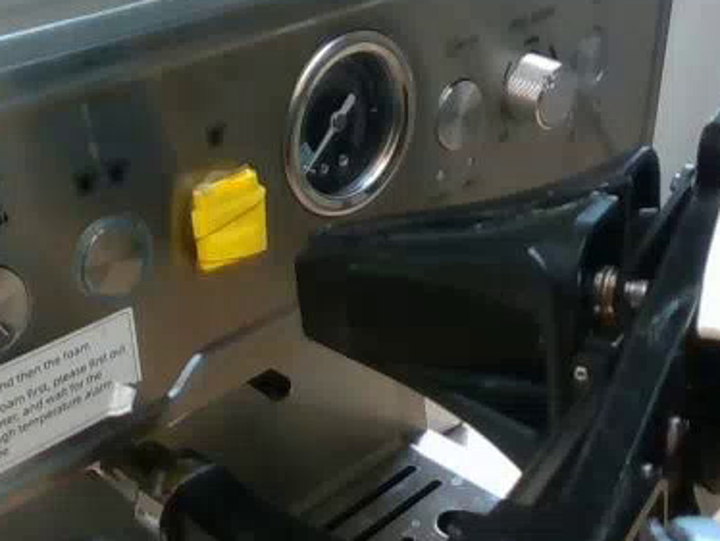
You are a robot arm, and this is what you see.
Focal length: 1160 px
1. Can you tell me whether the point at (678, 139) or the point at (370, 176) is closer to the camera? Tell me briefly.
Closer: the point at (370, 176)
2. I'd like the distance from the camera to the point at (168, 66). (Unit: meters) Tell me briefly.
0.244 m.
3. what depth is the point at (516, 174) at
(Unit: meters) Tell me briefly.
Somewhere near 0.352 m.
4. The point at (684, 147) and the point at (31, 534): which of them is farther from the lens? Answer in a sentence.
The point at (684, 147) is deeper.
